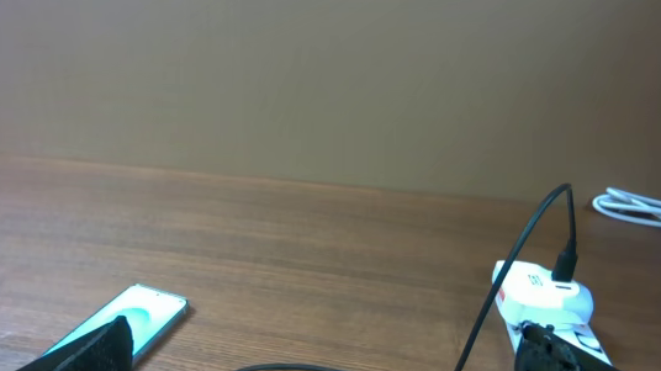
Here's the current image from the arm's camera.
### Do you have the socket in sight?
Yes

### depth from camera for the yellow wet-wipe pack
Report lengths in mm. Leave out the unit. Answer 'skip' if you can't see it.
skip

